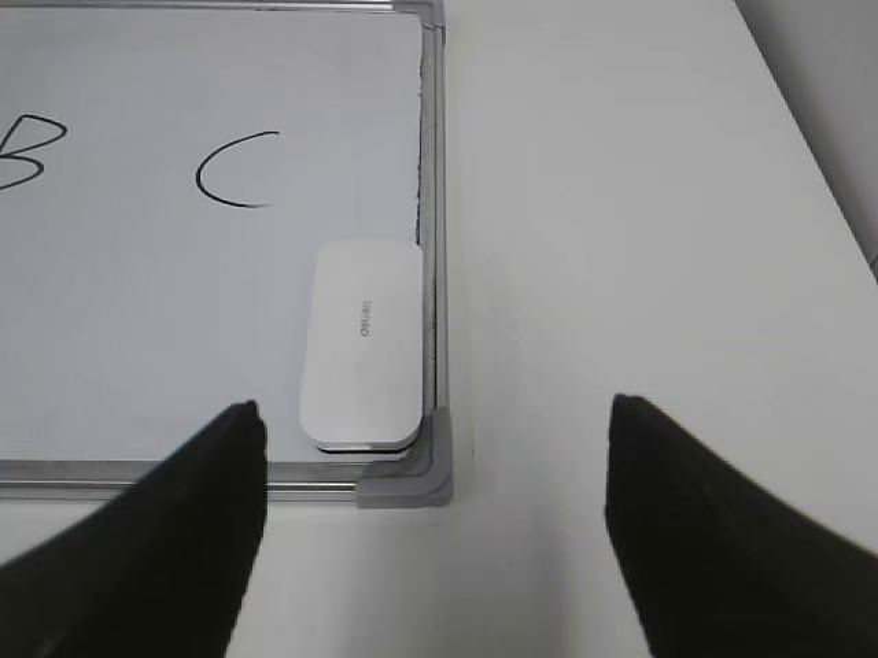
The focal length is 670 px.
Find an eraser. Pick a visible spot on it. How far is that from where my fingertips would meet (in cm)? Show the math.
Where the fingertips would meet: at (435, 444), depth ≈ 12.1 cm
Eraser: at (364, 347), depth ≈ 35.5 cm
Ahead = object depth - fingertip depth = 35.5 - 12.1 = 23.4 cm
Right of the fingertips ≈ -4.0 cm
Down from the fingertips ≈ -0.2 cm
Total distance = sqrt(ahead^2 + right^2 + down^2) = sqrt(23.4^2 + (-4.0)^2 + (-0.2)^2) = 23.7 cm
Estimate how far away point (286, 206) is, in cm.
44.8
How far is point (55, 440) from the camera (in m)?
0.346
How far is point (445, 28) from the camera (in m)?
0.579
